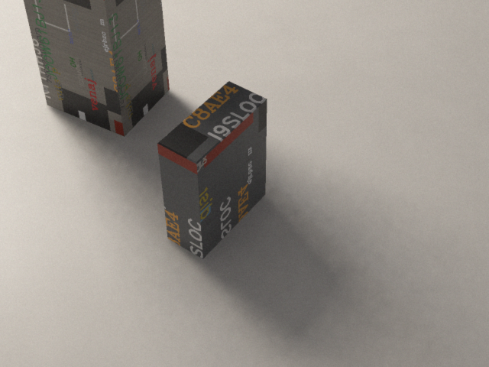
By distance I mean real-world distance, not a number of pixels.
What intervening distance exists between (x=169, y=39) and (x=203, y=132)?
0.230 m

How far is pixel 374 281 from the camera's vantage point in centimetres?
55.5

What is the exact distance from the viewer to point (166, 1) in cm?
76.7

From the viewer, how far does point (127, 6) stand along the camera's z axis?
58.7 centimetres

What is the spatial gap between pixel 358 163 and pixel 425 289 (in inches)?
4.59

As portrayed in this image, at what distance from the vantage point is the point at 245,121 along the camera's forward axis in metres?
0.532

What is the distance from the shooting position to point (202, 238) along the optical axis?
553 millimetres

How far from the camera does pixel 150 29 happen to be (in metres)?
0.624

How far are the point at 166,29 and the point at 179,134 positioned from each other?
242mm

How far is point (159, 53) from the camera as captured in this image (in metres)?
0.649

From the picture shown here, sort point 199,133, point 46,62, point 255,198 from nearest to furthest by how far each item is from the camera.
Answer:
point 199,133 → point 255,198 → point 46,62

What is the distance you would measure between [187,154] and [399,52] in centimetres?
27.7

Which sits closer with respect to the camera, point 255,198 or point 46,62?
point 255,198

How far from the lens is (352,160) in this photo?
0.630 m

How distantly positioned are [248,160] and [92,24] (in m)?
0.140

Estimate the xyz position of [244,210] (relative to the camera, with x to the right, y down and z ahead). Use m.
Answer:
(0.000, 0.018, 0.588)

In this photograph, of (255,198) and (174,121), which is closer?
(255,198)

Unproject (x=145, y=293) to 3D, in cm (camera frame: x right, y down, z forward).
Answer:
(-6.2, 6.9, 55.0)

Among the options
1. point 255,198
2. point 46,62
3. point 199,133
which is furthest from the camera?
point 46,62

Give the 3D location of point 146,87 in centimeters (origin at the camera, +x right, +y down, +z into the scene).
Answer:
(-7.3, -7.1, 65.0)

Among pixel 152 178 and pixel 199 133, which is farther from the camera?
pixel 152 178

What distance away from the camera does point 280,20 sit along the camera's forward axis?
747 mm

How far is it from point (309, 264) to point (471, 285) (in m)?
0.103
